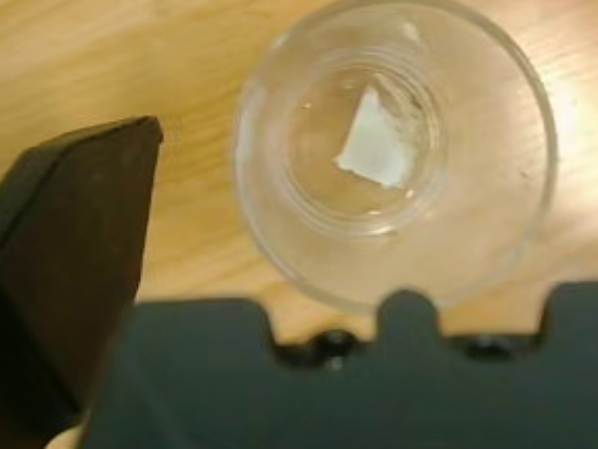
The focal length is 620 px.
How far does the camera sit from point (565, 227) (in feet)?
0.727

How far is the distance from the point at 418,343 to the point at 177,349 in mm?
20

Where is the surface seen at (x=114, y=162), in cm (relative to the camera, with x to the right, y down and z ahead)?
(-3.0, -1.1, 10.9)

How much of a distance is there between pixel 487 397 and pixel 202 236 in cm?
17.5

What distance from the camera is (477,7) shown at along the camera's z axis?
0.205 metres

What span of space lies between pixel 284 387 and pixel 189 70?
0.169 meters

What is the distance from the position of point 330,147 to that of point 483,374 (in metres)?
0.166

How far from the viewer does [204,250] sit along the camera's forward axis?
217 millimetres

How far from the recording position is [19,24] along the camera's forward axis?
0.659 feet

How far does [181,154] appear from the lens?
0.211m

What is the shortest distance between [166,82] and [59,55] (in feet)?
0.107

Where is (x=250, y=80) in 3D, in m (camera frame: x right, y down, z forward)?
(-0.016, -0.047, 0.204)

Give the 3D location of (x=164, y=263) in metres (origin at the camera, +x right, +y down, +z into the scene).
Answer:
(-0.044, 0.012, 0.218)

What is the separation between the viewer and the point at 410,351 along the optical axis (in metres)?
0.053

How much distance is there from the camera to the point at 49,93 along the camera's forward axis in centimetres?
20.5

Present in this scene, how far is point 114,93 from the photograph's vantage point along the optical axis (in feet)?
0.675

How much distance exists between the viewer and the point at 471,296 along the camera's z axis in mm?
218
